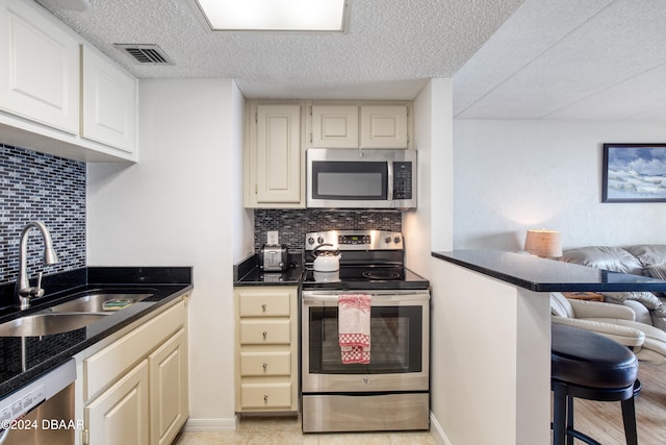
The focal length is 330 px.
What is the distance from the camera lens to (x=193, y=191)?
78.6 inches

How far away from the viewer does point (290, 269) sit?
2.54 metres

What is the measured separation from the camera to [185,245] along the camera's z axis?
200cm

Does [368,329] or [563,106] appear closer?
[368,329]

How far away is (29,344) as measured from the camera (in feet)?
3.43

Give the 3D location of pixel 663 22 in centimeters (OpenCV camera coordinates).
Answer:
(169, -102, 169)

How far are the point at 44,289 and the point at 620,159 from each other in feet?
15.8

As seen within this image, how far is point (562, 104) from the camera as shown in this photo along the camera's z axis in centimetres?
289

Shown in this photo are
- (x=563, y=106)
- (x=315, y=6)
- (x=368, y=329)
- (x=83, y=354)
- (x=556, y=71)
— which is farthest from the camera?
(x=563, y=106)

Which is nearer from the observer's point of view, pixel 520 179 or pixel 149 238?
pixel 149 238

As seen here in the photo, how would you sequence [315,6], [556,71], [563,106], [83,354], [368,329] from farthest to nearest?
[563,106], [556,71], [368,329], [315,6], [83,354]

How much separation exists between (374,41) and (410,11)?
0.26 m

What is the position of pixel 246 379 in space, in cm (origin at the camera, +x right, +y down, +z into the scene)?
(-53, 97, 203)

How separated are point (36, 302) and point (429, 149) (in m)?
2.24

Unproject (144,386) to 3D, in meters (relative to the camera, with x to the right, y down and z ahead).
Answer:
(-0.84, 0.73, 1.47)

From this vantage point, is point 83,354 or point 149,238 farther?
point 149,238

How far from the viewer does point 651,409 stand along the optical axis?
2131 millimetres

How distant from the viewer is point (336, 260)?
228 centimetres

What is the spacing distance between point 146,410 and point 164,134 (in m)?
1.47

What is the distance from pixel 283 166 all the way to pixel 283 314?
1033 mm

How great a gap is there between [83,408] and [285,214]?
1.77m

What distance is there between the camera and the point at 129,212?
1983mm

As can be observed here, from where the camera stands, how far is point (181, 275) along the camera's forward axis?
199 centimetres
